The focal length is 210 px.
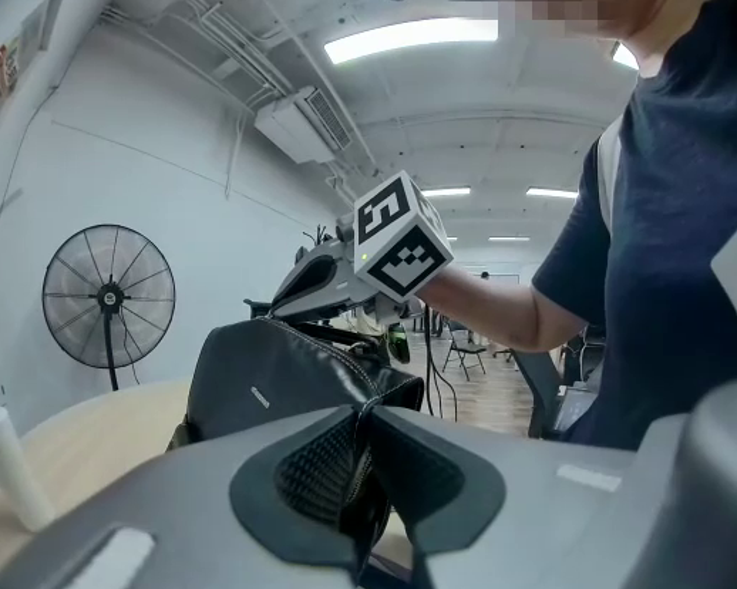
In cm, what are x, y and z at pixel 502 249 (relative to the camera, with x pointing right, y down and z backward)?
(354.1, -120.0, -512.0)

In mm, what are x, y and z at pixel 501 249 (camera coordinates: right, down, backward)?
(3504, -1200, -5131)

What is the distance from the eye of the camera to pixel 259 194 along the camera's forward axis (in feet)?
6.904

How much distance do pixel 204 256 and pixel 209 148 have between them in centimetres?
101.4

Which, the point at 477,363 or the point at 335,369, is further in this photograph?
the point at 477,363

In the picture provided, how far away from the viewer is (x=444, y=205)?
5.100 meters

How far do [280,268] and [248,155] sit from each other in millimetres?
1344

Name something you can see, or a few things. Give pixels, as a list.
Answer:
- standing fan [111, 298]

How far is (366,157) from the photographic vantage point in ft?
10.930

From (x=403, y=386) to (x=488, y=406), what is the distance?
2473mm

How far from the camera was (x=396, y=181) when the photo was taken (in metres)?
0.176

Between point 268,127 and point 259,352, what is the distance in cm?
257.1

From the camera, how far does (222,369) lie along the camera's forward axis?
0.196 meters

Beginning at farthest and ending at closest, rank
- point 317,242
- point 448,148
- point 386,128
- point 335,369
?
point 448,148 → point 386,128 → point 317,242 → point 335,369

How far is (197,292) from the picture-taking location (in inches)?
58.50

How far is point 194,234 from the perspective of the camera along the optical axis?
143.9cm

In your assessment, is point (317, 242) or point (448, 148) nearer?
point (317, 242)

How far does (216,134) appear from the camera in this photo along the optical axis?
147.2 cm
